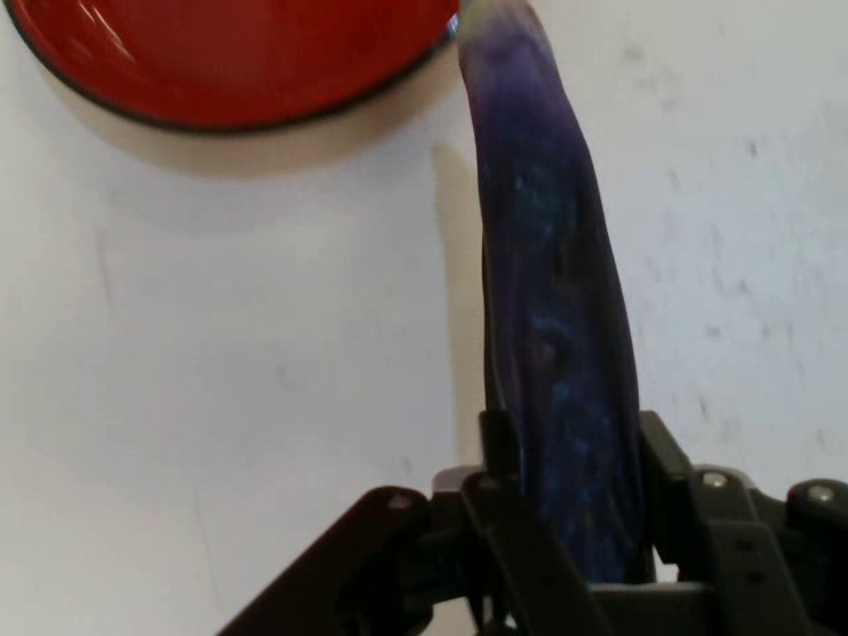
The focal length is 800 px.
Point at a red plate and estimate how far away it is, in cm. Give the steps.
Pixel: (213, 65)
Endpoints: (45, 64), (415, 64)
Size in the image = 415 - 45 = 370 px
Actual size ≈ 15.4 cm
Distance = focal length · actual size / size in the image = 800 · 15.4 / 370 = 33.3 cm
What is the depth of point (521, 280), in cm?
17.9
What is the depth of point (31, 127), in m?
0.37
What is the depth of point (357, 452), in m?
0.32
